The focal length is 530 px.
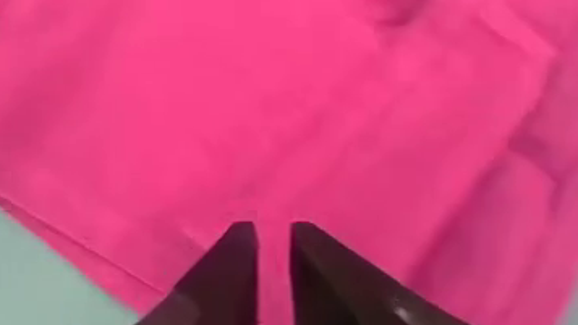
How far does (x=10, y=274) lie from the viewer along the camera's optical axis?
0.577 ft

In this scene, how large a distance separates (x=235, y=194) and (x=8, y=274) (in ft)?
0.28

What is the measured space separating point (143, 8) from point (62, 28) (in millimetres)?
33

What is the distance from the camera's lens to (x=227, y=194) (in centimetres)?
18.9

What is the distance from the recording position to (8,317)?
17.2cm

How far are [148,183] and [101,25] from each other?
0.07 metres

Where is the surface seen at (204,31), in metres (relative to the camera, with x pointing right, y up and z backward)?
(-0.034, 0.052, -0.205)

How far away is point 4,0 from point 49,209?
0.284ft

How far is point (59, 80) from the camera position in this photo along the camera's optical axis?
19.2cm

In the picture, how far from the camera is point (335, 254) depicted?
0.09 metres

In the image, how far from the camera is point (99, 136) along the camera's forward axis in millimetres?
189

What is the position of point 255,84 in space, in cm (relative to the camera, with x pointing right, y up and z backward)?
(-1.4, 3.0, -20.1)

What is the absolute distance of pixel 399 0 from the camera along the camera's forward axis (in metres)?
0.22

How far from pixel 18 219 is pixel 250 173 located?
0.09 metres

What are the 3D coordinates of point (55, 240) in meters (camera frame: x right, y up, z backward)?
(-0.085, -0.028, -0.182)

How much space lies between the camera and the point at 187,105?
19.6 centimetres

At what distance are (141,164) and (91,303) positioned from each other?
53 mm

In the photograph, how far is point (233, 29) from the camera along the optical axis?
0.21m
